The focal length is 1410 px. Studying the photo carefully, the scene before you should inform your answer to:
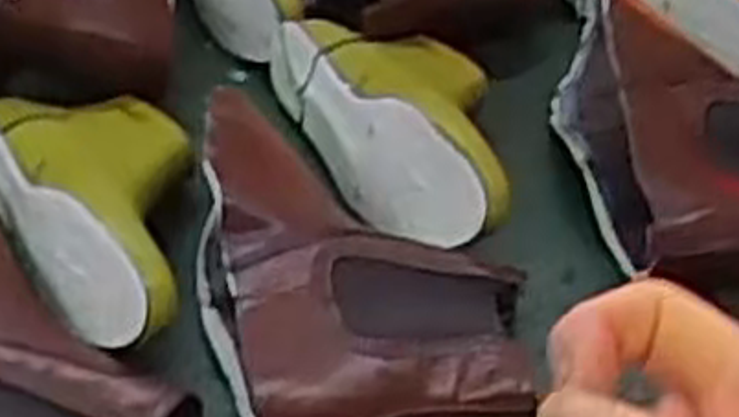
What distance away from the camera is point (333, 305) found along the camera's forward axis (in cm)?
70.9

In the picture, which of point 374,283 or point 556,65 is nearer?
point 374,283

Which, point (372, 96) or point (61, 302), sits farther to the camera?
point (372, 96)

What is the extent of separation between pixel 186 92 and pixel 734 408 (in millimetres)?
665

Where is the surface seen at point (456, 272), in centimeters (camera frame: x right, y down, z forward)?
(4.6, 3.4, 74.3)

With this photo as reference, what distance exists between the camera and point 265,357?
70.1 centimetres

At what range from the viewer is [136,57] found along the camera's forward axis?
3.052 ft

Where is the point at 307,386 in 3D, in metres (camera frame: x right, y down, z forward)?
(-0.030, 0.088, 0.691)

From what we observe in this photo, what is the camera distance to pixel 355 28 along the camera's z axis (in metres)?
0.949

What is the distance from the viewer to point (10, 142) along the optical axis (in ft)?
2.720

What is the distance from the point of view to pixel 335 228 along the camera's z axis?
29.66 inches

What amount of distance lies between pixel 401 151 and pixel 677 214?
157 millimetres

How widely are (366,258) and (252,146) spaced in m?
0.103

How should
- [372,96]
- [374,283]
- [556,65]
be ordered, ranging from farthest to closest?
1. [556,65]
2. [372,96]
3. [374,283]

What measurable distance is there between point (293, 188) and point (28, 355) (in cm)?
16.9

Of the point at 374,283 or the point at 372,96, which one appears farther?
the point at 372,96

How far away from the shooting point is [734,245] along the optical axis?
77.6 centimetres

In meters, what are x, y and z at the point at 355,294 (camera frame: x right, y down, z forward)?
(-0.007, 0.044, 0.714)

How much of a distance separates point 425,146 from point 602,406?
0.464 meters

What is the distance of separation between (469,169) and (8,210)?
27.2 centimetres

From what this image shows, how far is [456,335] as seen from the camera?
71.0cm

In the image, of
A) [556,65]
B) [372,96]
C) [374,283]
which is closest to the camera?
[374,283]

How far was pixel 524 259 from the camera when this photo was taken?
0.793 meters
